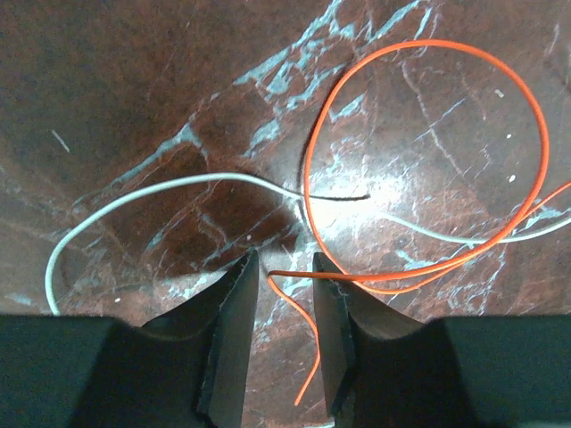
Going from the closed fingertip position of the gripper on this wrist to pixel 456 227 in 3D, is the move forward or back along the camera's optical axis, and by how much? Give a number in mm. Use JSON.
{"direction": "forward", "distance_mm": 32}

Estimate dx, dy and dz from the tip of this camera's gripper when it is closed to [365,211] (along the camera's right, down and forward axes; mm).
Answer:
(42, -19, 10)

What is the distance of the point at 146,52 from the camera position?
108mm

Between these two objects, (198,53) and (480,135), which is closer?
(198,53)

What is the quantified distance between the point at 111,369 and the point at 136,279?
10.9cm

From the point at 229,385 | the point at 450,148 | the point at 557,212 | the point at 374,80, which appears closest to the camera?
the point at 229,385

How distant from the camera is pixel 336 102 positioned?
13.4 cm

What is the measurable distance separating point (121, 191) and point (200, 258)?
0.132ft

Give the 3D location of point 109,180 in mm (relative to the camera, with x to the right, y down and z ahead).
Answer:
(-61, -12, 120)

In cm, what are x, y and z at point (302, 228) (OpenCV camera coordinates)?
(0.7, 0.6, 15.3)

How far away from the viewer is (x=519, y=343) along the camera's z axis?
0.033 m

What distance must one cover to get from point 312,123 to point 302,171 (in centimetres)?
1.9

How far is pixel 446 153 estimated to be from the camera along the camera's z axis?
0.160m

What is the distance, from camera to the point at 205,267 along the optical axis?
0.146m

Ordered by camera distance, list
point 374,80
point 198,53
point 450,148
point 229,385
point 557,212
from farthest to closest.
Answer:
point 557,212
point 450,148
point 374,80
point 198,53
point 229,385

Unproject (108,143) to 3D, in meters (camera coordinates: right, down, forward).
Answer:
(-0.059, -0.024, 0.115)

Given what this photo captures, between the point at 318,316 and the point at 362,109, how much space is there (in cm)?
8.8

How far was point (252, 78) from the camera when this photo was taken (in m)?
0.121

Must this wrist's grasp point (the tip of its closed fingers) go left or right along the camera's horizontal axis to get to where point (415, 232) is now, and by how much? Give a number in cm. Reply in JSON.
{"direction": "right", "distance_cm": 7.1}

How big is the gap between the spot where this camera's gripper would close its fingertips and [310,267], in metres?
0.023

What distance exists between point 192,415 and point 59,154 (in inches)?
3.64

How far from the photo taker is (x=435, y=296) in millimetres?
201

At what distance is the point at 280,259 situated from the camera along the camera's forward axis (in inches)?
6.14

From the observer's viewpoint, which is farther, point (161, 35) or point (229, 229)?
point (229, 229)

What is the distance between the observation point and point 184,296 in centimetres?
14.9

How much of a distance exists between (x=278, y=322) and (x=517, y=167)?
14.4 centimetres

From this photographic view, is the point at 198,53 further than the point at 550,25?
No
